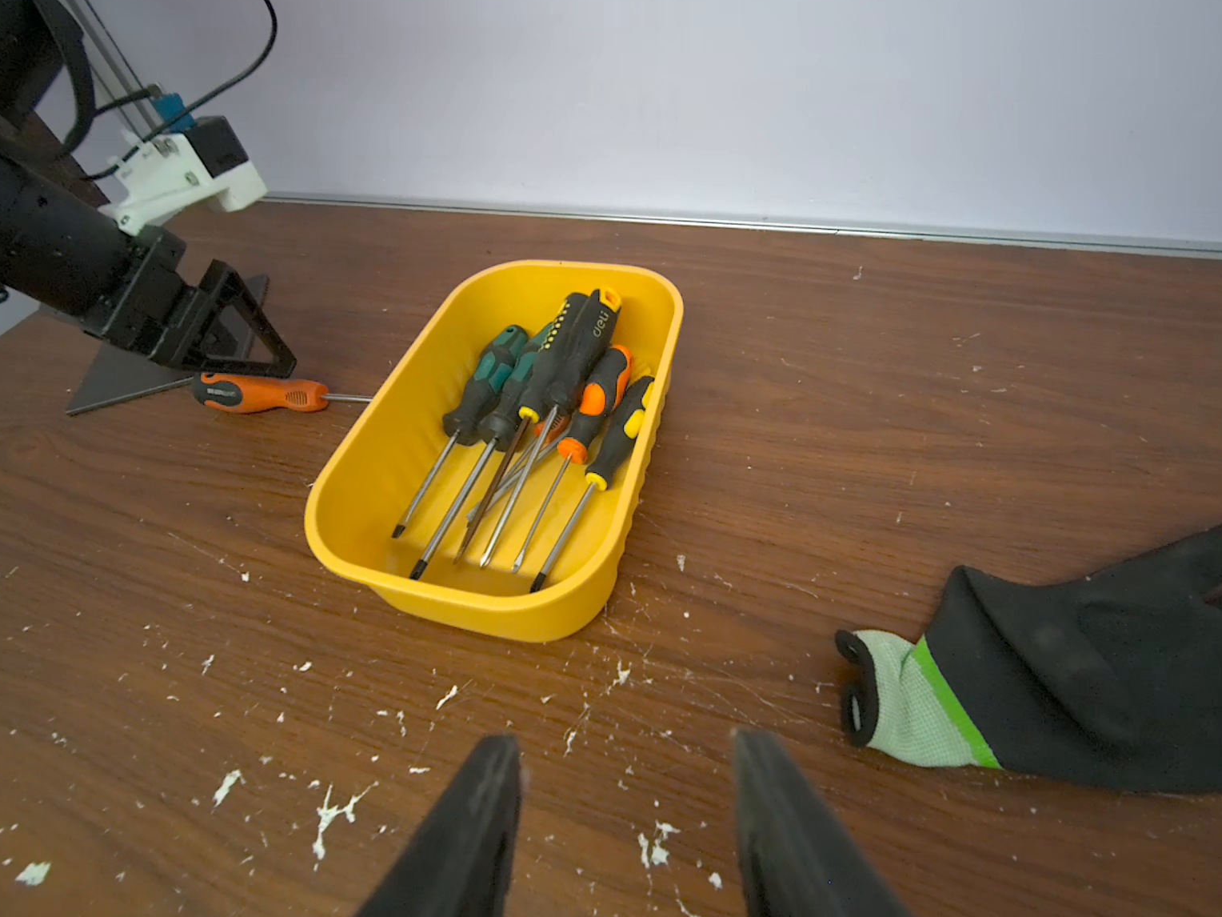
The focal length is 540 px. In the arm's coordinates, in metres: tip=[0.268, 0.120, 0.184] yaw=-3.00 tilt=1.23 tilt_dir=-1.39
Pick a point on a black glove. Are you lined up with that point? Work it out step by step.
Black glove: pixel (1107, 666)
Spot straight below the gripper: (669, 909)
Offset right in the picture ≈ 0.194 m
Offset up in the picture ≈ 0.073 m
Picture right, in the arm's axes = (cos(yaw), sin(yaw)) = (cos(-3.00), sin(-3.00)) = (-0.990, -0.141)
Picture up, in the arm's axes = (-sin(yaw), cos(yaw)) = (0.141, -0.990)
Move = offset right * picture right + offset up * picture up = 0.194 * (-0.990, -0.141) + 0.073 * (0.141, -0.990) = (-0.182, -0.100) m
Goal = tip + move = (0.268, 0.120) + (-0.182, -0.100) = (0.086, 0.020) m
Distance to move = sqrt((-0.182)^2 + (-0.100)^2) = 0.208 m
Lined up (within 0.02 m)? 0.208 >= 0.02, so no
